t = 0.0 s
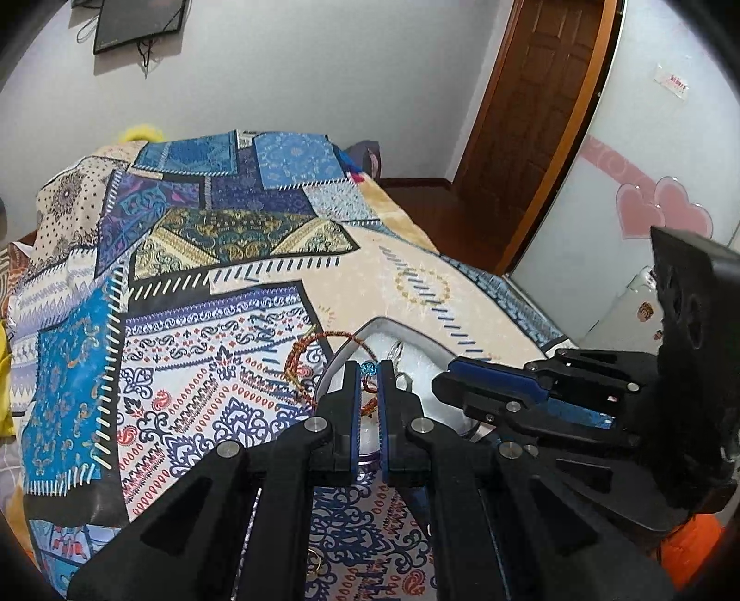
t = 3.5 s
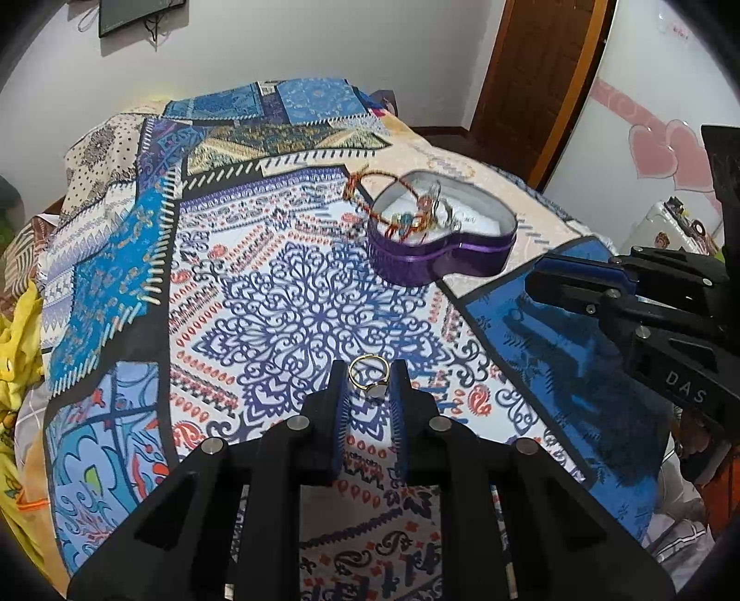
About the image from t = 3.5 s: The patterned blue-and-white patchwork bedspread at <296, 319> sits 6.3 inches from the camera.
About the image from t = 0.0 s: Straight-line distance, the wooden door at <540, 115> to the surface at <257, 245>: 72.2 inches.
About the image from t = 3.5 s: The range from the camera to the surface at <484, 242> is 6.3 inches.
